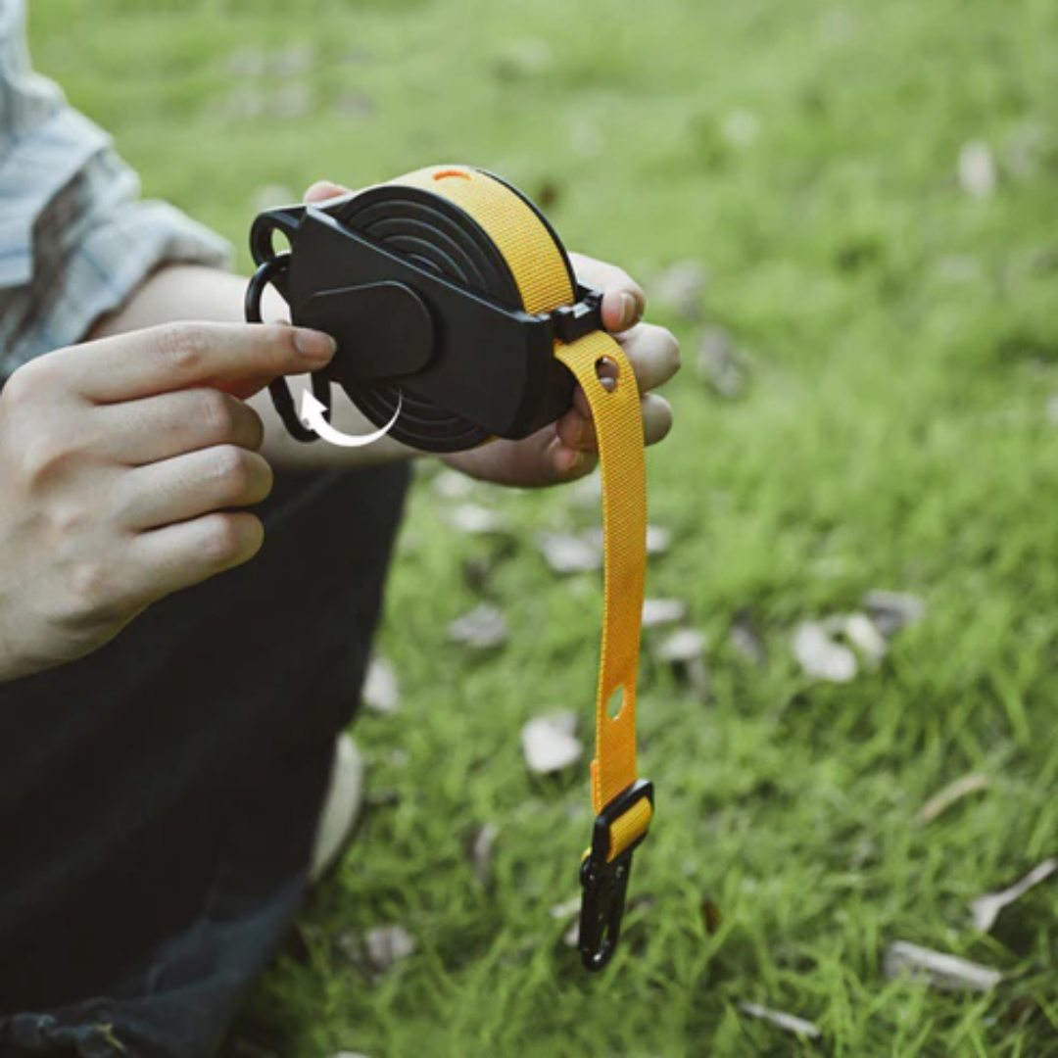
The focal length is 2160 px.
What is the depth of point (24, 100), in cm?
79.6
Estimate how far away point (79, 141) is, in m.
0.809
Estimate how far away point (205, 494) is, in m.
0.616
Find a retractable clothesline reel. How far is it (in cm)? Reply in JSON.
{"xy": [467, 382], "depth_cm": 62.1}
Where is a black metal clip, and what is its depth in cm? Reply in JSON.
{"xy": [607, 881], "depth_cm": 65.8}
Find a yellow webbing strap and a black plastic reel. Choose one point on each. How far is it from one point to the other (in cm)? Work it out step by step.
Yellow webbing strap: pixel (615, 467), depth ≈ 62.0 cm
Black plastic reel: pixel (418, 317), depth ≈ 61.9 cm
Difference across the image ≈ 7.1 cm
Depth difference = 62.0 - 61.9 = 0.1 cm
Total distance = √(difference across the image² + depth difference²) = √(7.1² + 0.1²) = 7.1 cm
